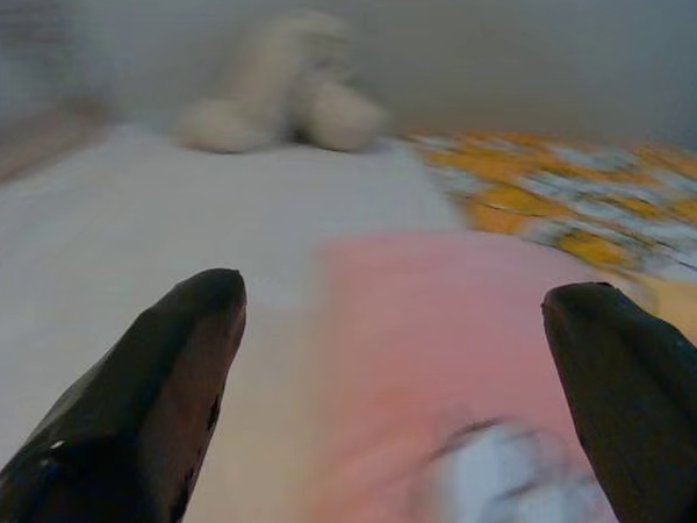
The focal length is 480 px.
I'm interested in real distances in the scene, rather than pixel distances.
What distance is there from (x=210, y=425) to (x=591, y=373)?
0.068 meters

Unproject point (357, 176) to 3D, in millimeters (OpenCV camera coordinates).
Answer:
(17, -164, 916)

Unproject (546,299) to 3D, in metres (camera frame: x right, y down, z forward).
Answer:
(0.043, 0.008, 0.103)

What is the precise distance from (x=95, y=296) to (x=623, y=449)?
0.507m

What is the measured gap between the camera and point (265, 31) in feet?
3.465

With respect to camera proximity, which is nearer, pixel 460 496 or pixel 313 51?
pixel 460 496

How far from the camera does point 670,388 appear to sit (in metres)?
0.064

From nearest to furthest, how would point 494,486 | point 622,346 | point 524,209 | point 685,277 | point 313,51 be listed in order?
point 622,346 < point 494,486 < point 685,277 < point 524,209 < point 313,51

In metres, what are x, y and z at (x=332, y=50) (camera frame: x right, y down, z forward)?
(-0.034, -0.464, 1.044)

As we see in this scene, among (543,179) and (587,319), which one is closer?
(587,319)

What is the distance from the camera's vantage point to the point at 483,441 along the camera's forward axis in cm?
18.7

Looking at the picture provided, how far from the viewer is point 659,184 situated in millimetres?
986

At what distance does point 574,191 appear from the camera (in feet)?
2.957

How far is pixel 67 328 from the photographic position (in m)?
0.436

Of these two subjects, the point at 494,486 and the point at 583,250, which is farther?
the point at 583,250

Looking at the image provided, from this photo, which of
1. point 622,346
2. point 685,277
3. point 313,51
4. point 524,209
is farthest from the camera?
point 313,51

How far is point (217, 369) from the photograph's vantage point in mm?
88

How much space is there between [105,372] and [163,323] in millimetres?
13

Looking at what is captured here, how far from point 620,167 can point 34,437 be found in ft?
4.091

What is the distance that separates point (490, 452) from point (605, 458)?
111 mm

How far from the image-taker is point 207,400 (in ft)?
0.268

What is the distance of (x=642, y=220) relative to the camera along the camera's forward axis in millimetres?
785

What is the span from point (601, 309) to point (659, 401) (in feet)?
0.074
